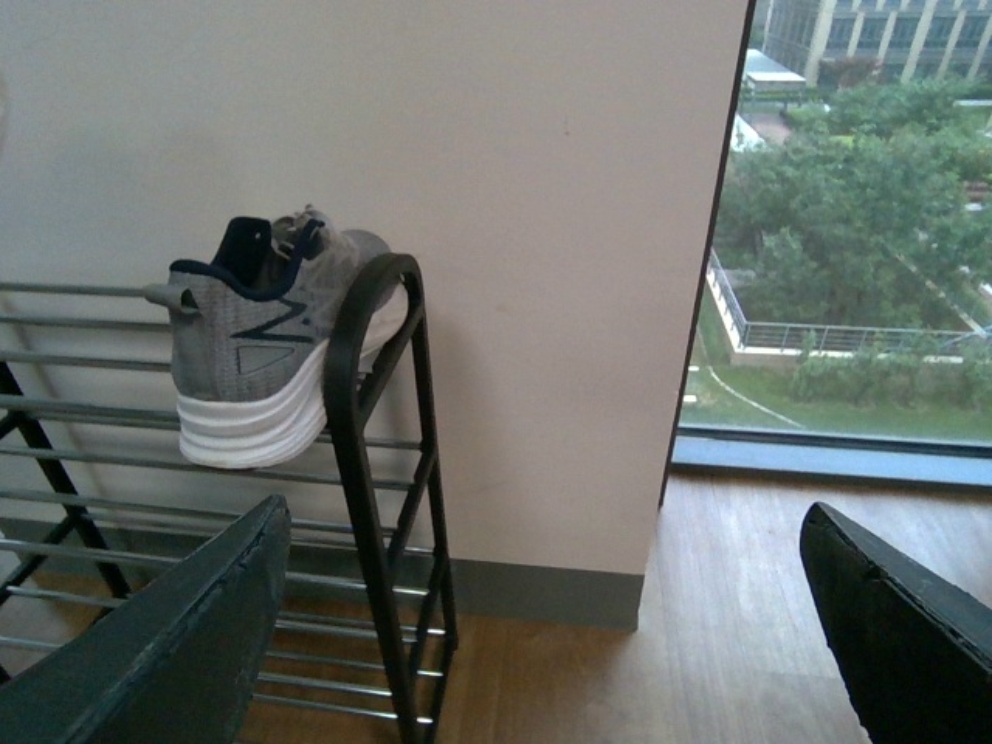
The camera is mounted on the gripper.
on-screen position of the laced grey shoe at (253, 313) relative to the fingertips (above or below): Above.
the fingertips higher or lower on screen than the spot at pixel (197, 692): Higher.
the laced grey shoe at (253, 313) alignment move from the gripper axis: 145 millimetres left and 72 millimetres down.
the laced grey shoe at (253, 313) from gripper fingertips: 290 millimetres.
